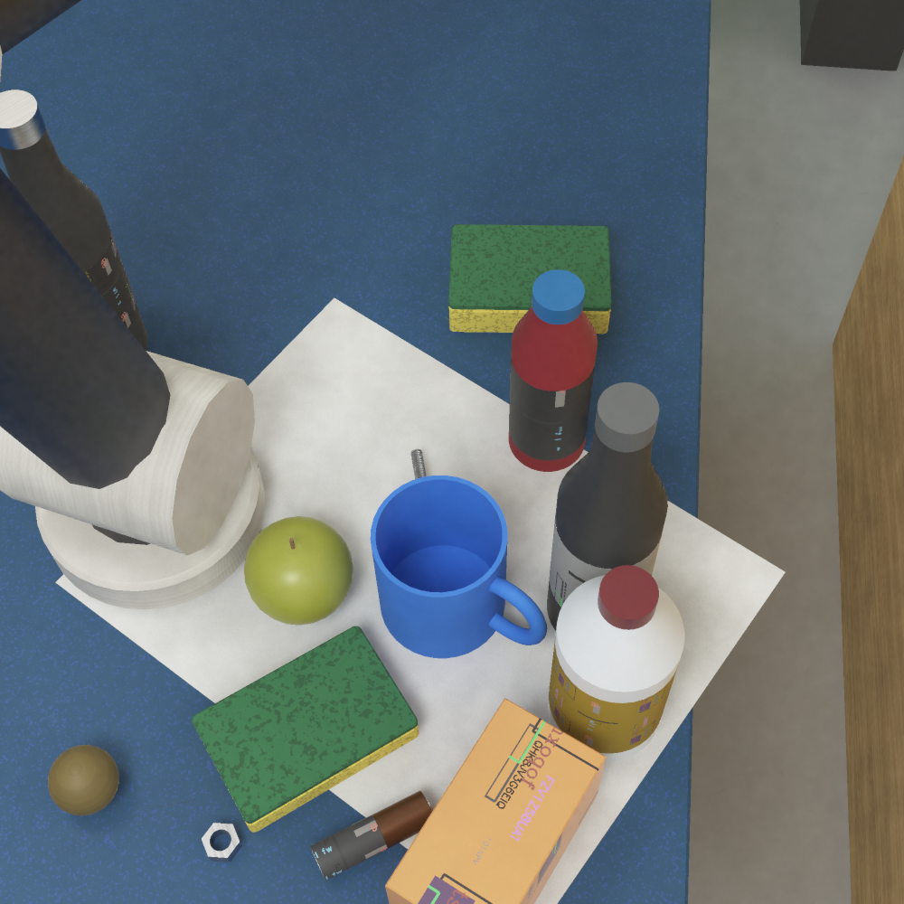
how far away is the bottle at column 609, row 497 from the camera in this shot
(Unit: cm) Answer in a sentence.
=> I'd say 70.8 centimeters.
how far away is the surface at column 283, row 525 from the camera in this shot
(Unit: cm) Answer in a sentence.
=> I'd say 83.3 centimeters.
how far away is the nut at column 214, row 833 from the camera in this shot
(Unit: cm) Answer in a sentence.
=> I'd say 78.8 centimeters.
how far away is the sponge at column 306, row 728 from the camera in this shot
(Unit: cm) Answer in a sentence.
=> I'd say 80.1 centimeters.
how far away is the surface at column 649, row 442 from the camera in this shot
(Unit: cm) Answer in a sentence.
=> I'd say 67.5 centimeters.
